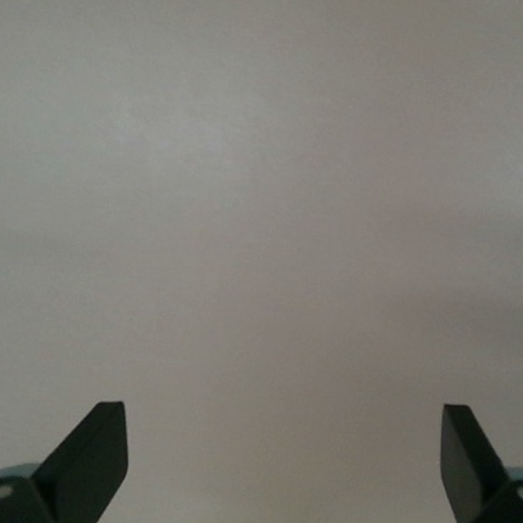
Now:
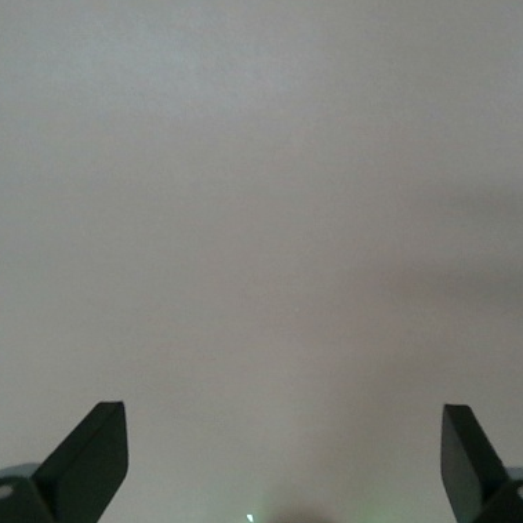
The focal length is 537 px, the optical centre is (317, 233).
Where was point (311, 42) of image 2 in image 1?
[233, 185]
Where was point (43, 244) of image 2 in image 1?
out of view
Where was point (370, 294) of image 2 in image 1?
[278, 443]
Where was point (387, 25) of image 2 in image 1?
[310, 176]
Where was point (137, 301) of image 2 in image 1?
[33, 429]
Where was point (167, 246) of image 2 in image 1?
[70, 374]
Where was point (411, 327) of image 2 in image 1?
[319, 482]
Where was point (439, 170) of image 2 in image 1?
[356, 323]
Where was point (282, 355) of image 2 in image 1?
[181, 499]
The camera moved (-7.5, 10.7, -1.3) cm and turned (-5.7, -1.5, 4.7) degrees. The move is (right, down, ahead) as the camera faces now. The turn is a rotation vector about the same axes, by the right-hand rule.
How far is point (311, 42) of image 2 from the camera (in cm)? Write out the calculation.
Same point in image 1: (233, 185)
Lens distortion: small
Without the rotation = (233, 185) rotated by (5.7, 1.5, -4.7) degrees = (240, 137)
Parallax in y = 137 - 42 = 95 px
Pixels from centre = 137 - 233 = -96 px
Depth = (focal length · move down - pixels from centre · move ahead) / parallax = (537 · 10.7 - (-96) · (-1.3)) / 95 = (5745.9 - 124.8) / 95 = 5621.1 / 95 = 59.2 cm
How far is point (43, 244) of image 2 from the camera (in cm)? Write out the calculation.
Same point in image 1: out of view, so can't triangulate
Depth by eye ≈ 65.6 cm
